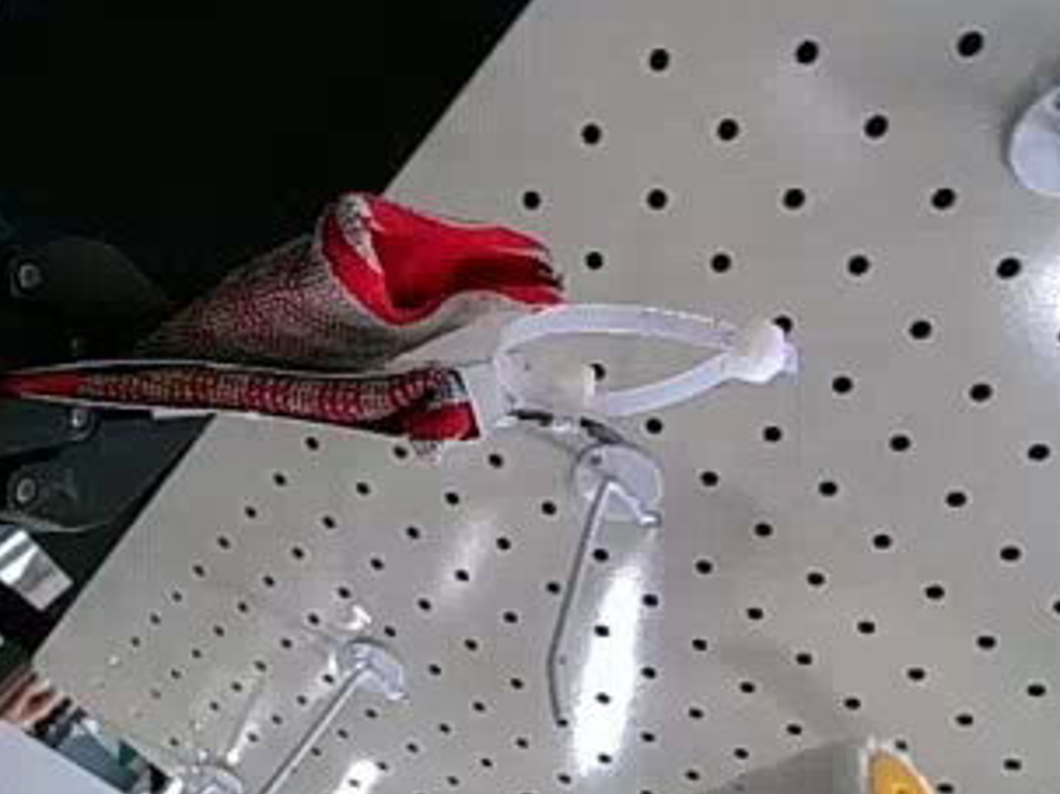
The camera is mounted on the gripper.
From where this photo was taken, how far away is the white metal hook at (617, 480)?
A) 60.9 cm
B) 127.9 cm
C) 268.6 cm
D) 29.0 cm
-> D
